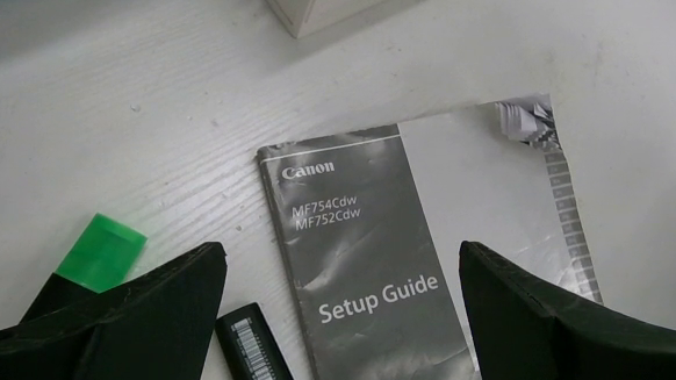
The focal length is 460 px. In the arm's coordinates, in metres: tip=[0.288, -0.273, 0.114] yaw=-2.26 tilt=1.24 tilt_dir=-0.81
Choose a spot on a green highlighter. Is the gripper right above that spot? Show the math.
Green highlighter: pixel (95, 265)
Going straight down, the gripper lands at: (280, 293)
Gap right in the picture ≈ -0.087 m
Gap up in the picture ≈ 0.006 m
Picture right, in the arm's axes = (cos(yaw), sin(yaw)) = (cos(-2.26), sin(-2.26)) = (-0.636, -0.772)
Picture up, in the arm's axes = (-sin(yaw), cos(yaw)) = (0.772, -0.636)
Move = gap right × picture right + gap up × picture up = -0.087 × (-0.636, -0.772) + 0.006 × (0.772, -0.636) = (0.060, 0.063) m
Target = tip + move = (0.288, -0.273) + (0.060, 0.063) = (0.348, -0.210) m
Length of the move = √(0.060² + 0.063²) = 0.087 m
Lined up (within 0.02 m)? 0.087 ≥ 0.02, so no
